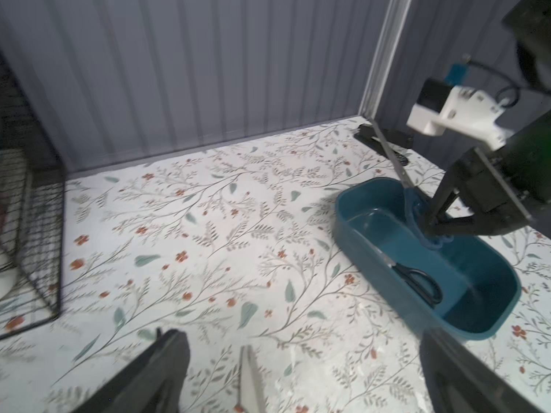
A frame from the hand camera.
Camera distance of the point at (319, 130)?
Estimated at 26.0 inches.
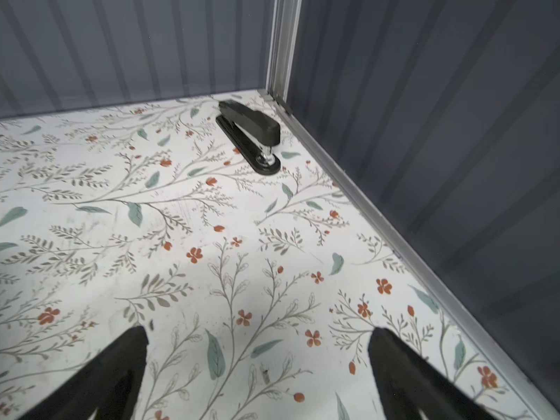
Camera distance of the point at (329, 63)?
Estimated at 15.4 inches.
